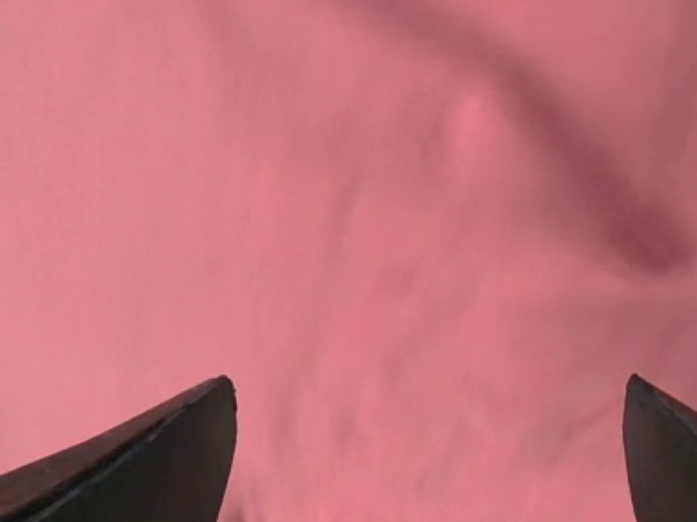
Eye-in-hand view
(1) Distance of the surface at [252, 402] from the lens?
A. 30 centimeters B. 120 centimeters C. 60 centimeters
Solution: A
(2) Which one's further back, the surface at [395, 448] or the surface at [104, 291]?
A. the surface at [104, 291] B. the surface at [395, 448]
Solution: A
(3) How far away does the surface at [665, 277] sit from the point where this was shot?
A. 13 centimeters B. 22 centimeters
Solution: B
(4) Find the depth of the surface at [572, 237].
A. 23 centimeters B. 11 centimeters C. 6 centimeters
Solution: A
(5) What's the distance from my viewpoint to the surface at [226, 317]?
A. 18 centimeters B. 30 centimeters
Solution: B
